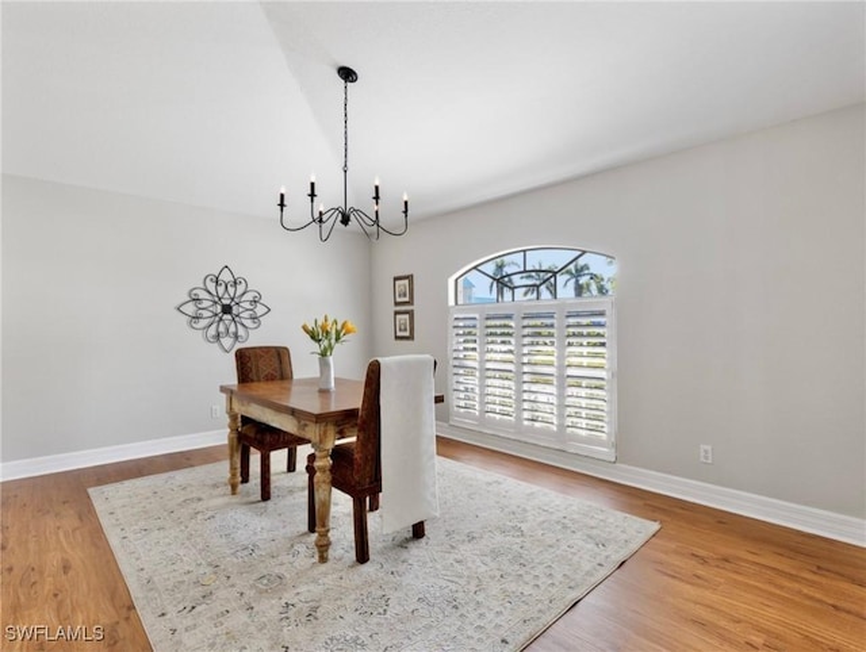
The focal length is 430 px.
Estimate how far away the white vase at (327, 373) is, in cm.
288.3
